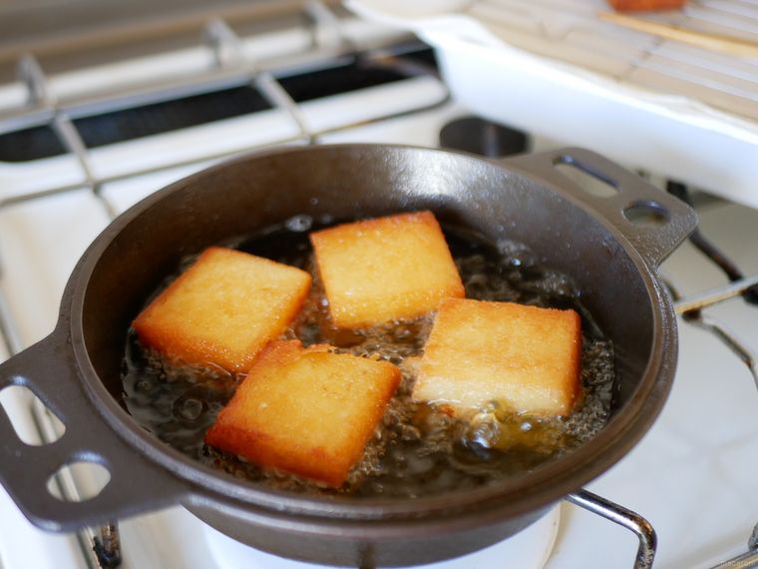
- Width across the golden fried bread square at x=305, y=410, please.
- 6.1 centimetres
- How far is the pan handle at x=622, y=204 away from the golden fried bread square at x=305, y=410?
- 18.9 centimetres
- What is the longest dimension of the black burner cap?
- 5.6 centimetres
